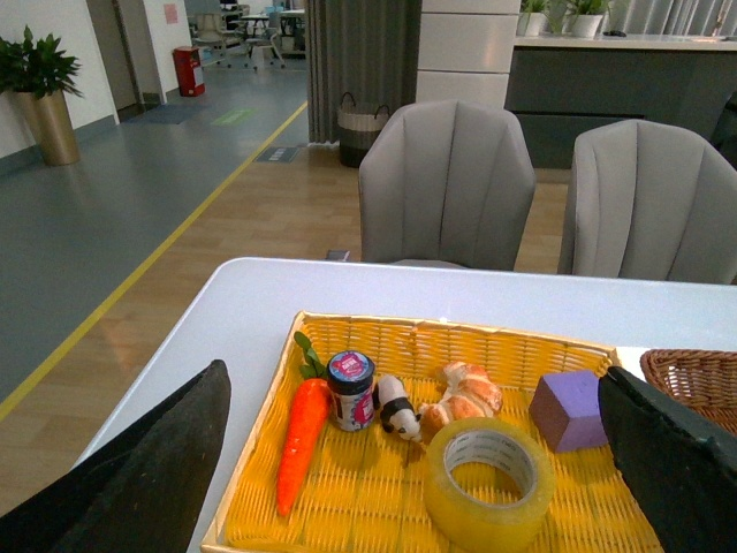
Estimate the camera-relative 3D coordinates of the carrot. Units: centimetres. Axes: x right, y up, z backward.
=> (-5.9, -12.6, -48.0)
Find the displacement vector from the gripper fingertips to the croissant, in centimetres, with components along the camera axes, x right, y up, z backward.
=> (10.2, -9.6, -38.3)
xyz of the tape relative to the camera, in centimetres, axes x right, y up, z backward.
=> (8.9, -19.7, -37.1)
